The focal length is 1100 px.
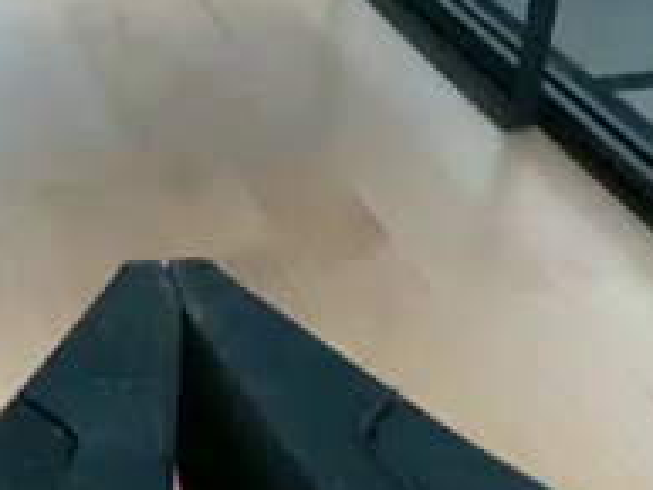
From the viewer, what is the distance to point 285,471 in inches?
2.73

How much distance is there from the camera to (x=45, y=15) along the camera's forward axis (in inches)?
24.79

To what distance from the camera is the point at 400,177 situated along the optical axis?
1.738 ft

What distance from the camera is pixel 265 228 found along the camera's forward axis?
483 millimetres

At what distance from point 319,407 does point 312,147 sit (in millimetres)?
470

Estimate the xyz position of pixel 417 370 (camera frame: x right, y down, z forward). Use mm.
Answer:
(30, 44, 425)

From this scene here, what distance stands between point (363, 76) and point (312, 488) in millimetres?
552

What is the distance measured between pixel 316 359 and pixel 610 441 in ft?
1.131

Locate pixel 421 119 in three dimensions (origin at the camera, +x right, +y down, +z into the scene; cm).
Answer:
(4.5, -6.4, 57.6)

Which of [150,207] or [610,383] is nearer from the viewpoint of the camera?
[610,383]

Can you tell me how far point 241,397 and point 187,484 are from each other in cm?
1.8

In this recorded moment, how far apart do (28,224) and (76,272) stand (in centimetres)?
3.8

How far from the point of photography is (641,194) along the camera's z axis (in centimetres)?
52.8

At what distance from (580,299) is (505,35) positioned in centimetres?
19.7

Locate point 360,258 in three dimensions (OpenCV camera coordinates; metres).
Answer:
(0.011, 0.005, 0.475)

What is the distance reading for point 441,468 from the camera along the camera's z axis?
0.070 metres

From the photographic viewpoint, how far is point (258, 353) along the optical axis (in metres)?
0.085

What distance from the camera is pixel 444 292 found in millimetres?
464

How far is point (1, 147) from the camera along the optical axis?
0.507 metres
